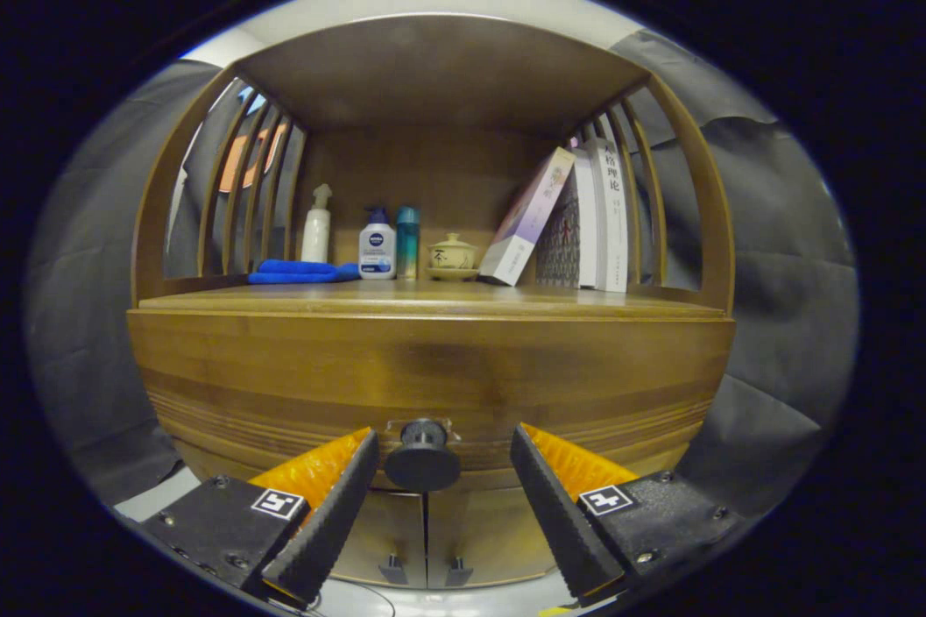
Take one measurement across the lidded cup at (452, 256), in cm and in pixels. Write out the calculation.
Real span ≈ 7.4 cm
Opposite edges: (429, 256), (477, 256)
Apparent span = 477 - 429 = 48 px
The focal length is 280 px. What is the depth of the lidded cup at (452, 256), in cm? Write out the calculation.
Depth = focal length · real span / apparent span = 280 · 7.4 / 48 = 43.2 cm
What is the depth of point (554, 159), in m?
0.295
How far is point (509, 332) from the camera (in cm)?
14.6
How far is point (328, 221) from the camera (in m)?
0.437
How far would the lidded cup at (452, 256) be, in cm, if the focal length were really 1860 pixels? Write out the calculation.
Depth = focal length · real span / apparent span = 1860 · 7.4 / 48 = 286.8 cm
